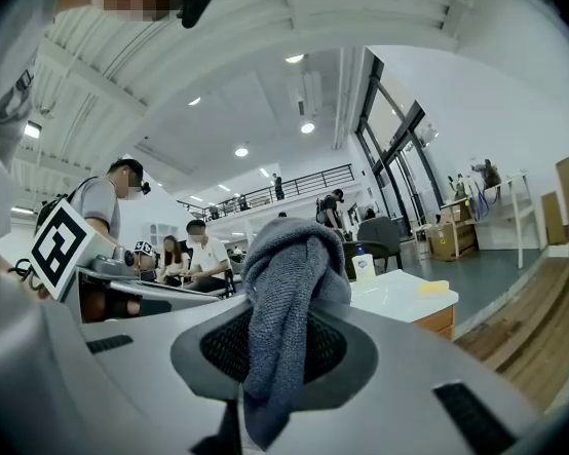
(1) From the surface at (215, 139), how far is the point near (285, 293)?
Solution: They're about 6.12m apart.
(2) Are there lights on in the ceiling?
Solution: Yes, several are lit.
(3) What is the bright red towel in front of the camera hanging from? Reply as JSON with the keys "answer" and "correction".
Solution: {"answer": "It is draped over the gripper.", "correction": "The towel is dark blue-grey, not bright red."}
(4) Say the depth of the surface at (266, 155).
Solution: The camera is 6.16m from the surface at (266, 155).
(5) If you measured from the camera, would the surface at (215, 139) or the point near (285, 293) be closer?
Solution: The nearer one is the point near (285, 293).
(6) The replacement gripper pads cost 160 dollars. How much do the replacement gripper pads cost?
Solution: 160 dollars
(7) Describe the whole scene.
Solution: This is a wide-angle view of a large, bright indoor workspace with white walls, a high ceiling and a railed upper level. Several people are standing or sitting in the background, near tables, a dark chair and cardboard boxes. In the foreground, a gripper holds up a piece of fabric, and there is a black-and-white patterned marker on the left.
